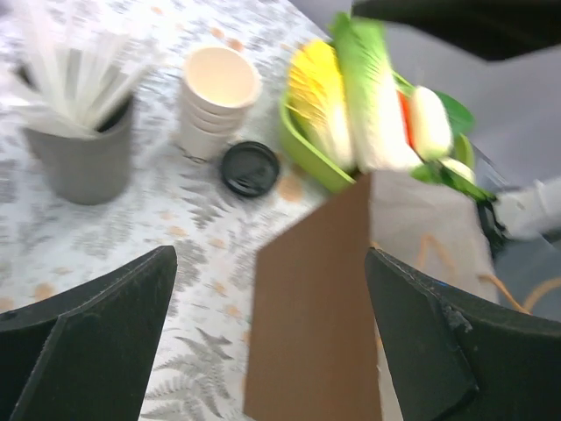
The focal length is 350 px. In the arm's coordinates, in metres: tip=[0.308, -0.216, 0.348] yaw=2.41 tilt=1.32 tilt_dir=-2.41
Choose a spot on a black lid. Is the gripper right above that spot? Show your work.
Black lid: at (250, 167)
Spot straight below the gripper: (175, 328)
Gap right in the image ~ 0.081 m
Gap up in the image ~ 0.236 m
Image right, in the arm's axes = (cos(yaw), sin(yaw)) = (cos(2.41), sin(2.41)) = (-0.744, 0.668)
Image up, in the arm's axes = (-sin(yaw), cos(yaw)) = (-0.668, -0.744)
Move = gap right * image right + gap up * image up = 0.081 * (-0.744, 0.668) + 0.236 * (-0.668, -0.744) = (-0.218, -0.121) m
Goal = tip + move = (0.308, -0.216) + (-0.218, -0.121) = (0.090, -0.337) m
Length of the move = sqrt((-0.218)**2 + (-0.121)**2) = 0.249 m
Lined up (within 0.02 m)? 0.249 >= 0.02, so no
